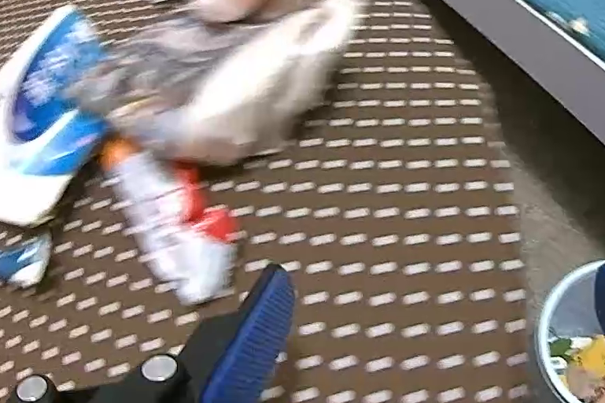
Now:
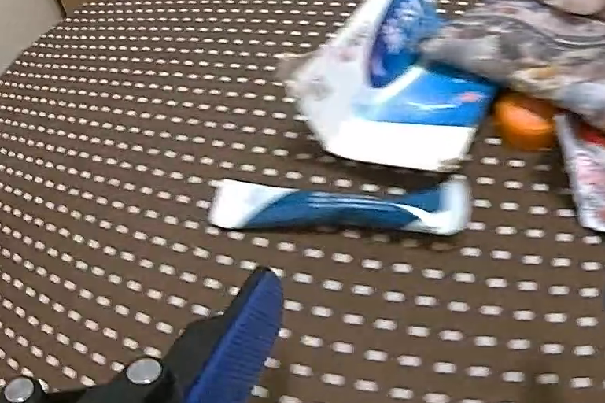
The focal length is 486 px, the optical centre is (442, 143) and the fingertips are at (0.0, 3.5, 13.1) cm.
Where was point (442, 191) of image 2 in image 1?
[39, 243]
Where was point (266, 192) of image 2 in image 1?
out of view
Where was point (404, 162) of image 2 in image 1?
[18, 217]
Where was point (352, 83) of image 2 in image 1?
out of view
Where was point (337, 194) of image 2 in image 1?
out of view
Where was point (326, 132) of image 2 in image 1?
out of view
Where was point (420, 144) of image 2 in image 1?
[32, 198]
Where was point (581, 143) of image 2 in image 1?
[163, 179]
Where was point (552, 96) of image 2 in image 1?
[132, 133]
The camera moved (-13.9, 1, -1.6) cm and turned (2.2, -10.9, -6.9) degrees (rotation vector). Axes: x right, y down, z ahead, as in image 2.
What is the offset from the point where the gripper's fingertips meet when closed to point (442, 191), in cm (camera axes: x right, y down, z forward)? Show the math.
In image 1: (39, 243)
Lens distortion: too large to triangulate
Estimated depth: about 18.6 cm
Right of the camera = (x - centre x) * depth / focal length = (442 - 442) * 18.6 / 486 = 0.0 cm
Down from the camera = (y - centre y) * depth / focal length = (191 - 143) * 18.6 / 486 = 1.8 cm
From the fingertips = (right, down, depth) - fingertips = (0.0, 1.8, 18.6) - (0.0, 3.5, 13.1) = (0.0, -1.7, 5.5) cm
Would the fingertips close on that exact spot? no
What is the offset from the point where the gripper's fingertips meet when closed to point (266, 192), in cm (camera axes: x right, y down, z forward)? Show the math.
In image 1: out of view, so can't triangulate
Estimated depth: about 19.5 cm
Right of the camera: about -7.4 cm
Down from the camera: about 2.1 cm
From the fingertips = (right, down, depth) - fingertips = (-7.4, 2.1, 19.5) - (0.0, 3.5, 13.1) = (-7.4, -1.4, 6.4) cm
Would the fingertips close on that exact spot? no
